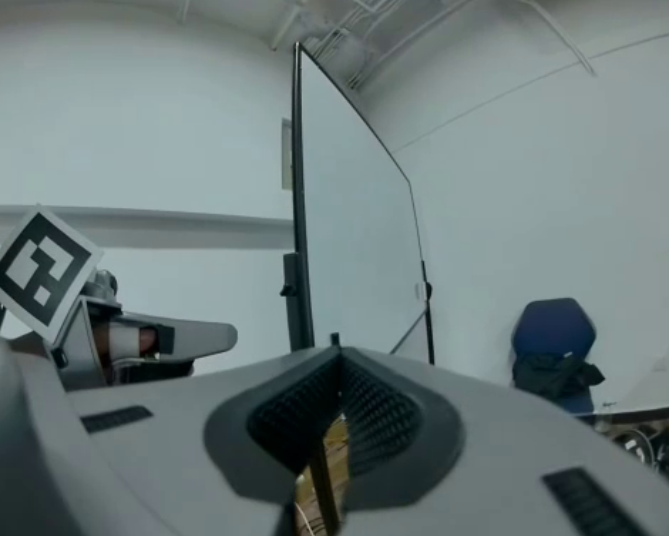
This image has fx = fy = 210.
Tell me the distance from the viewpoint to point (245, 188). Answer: 111.0cm
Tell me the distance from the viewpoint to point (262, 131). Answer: 119.4cm
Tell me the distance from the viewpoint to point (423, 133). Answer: 147.1cm
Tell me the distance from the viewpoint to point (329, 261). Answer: 41.9cm
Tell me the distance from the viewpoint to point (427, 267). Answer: 158.0cm
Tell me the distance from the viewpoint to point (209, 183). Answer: 98.6cm
